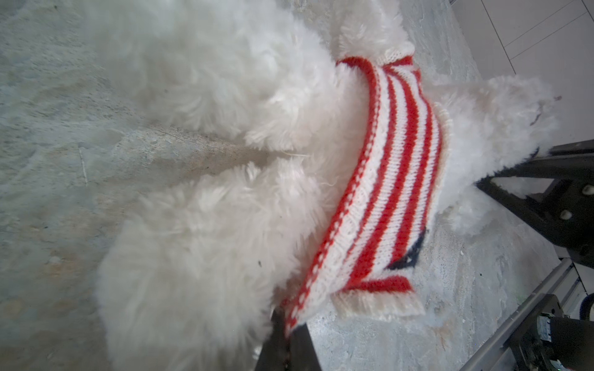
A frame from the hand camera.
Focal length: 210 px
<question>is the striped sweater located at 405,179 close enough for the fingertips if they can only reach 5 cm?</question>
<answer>No</answer>
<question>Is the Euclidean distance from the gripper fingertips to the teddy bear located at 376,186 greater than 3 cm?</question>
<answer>Yes</answer>
